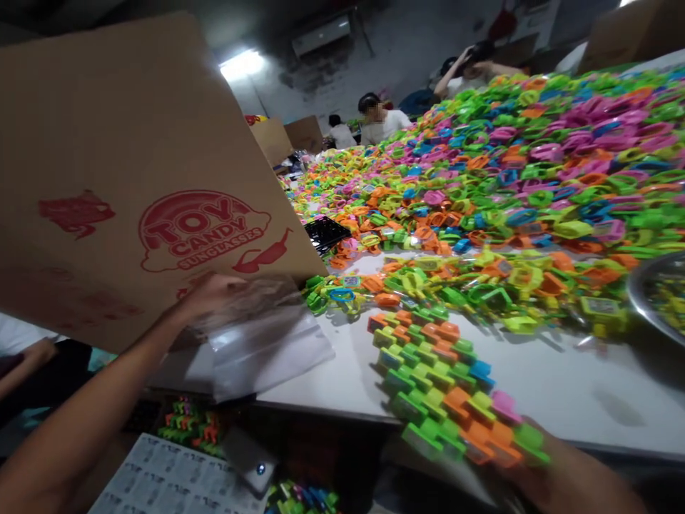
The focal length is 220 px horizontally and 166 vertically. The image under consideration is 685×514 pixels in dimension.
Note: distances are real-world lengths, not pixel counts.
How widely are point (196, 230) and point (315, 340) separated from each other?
41.1 cm

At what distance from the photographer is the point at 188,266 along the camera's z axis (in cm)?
42.1

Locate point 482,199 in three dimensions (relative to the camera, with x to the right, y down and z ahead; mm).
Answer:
(386, -215, 718)

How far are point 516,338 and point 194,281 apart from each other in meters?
0.660

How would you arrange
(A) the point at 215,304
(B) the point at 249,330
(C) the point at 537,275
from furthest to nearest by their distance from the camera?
(B) the point at 249,330 → (C) the point at 537,275 → (A) the point at 215,304

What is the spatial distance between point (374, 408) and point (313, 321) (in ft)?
0.805

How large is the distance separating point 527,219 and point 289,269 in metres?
0.643

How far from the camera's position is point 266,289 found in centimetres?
50.0

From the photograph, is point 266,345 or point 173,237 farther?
point 266,345

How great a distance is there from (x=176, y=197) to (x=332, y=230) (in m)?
0.445

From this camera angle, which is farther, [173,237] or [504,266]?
[504,266]

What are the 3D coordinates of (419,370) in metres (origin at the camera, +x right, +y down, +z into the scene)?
(0.099, 0.203, 0.322)

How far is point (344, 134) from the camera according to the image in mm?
4301

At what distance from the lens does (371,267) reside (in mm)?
735

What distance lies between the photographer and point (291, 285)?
53.1 cm

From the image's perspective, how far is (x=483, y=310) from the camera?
50.2 centimetres

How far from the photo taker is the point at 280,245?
519mm

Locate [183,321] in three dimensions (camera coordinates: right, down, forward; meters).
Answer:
(-0.261, 0.142, 0.327)

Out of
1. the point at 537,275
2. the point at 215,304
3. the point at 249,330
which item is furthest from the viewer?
the point at 249,330

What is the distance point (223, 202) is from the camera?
15.45 inches

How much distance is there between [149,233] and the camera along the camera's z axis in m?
0.348

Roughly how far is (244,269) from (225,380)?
32.4 centimetres
